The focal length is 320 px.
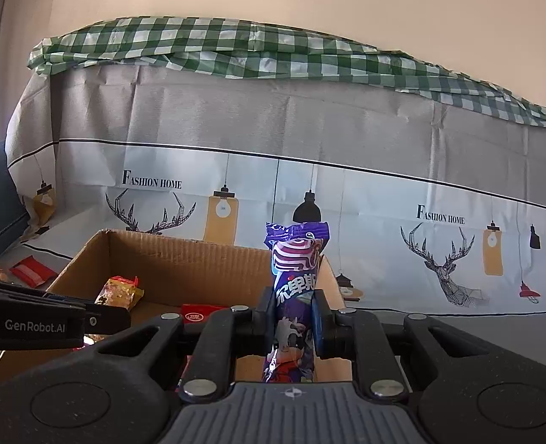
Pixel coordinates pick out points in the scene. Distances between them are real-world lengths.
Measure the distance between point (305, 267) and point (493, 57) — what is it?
0.964 m

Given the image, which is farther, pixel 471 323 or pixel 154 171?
pixel 154 171

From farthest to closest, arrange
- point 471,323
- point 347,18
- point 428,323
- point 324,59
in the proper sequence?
point 347,18 → point 324,59 → point 471,323 → point 428,323

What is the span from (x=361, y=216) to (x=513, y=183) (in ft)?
1.442

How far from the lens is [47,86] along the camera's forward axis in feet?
1.713

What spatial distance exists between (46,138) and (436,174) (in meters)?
0.844

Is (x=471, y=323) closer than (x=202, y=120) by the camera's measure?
Yes

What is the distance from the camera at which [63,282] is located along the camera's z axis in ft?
0.866

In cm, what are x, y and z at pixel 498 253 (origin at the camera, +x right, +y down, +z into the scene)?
(53.3, 7.6, 61.4)

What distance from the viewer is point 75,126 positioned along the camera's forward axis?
55.7 centimetres

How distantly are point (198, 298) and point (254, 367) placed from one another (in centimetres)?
11.8

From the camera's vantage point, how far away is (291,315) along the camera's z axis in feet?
0.406

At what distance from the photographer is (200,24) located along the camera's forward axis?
577 mm

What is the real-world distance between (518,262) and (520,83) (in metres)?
0.566

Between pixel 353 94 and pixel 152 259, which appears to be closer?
pixel 152 259

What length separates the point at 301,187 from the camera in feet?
2.045

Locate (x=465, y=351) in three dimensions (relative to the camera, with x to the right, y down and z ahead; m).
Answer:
(0.050, 0.034, 0.067)

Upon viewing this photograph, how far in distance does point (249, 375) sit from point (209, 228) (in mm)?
349

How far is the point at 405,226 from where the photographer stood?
63.0 centimetres

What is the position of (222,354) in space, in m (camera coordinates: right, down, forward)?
(-0.013, 0.032, 0.072)

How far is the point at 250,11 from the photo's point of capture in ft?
2.151

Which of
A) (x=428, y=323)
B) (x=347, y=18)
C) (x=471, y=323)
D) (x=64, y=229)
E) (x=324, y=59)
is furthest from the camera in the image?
(x=347, y=18)

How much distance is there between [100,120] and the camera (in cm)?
57.0
